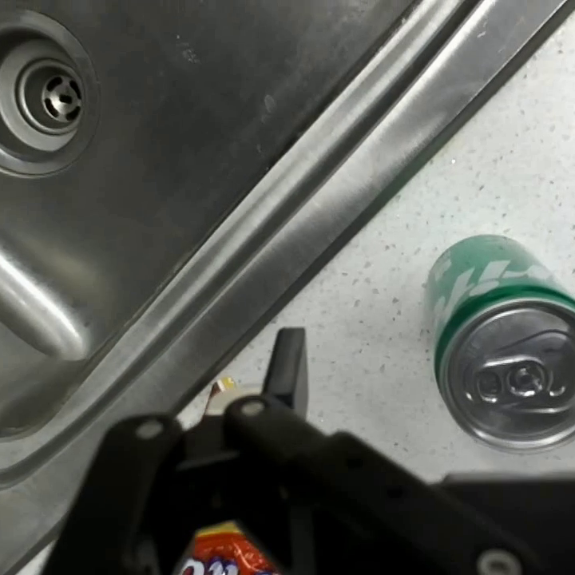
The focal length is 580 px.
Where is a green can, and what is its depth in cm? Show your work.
Pixel: (520, 348)
Edges: (448, 406), (566, 290)
Size in pixels = √((566 - 448)² + (406 - 290)²) = 165 px
Real size ≈ 5.3 cm
Depth = focal length · real size / size in pixels = 580 · 5.3 / 165 = 18.6 cm
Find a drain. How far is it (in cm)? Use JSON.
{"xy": [16, 70], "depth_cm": 44.0}
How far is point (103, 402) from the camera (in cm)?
31.8
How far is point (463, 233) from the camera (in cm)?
27.9
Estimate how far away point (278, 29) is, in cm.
38.2
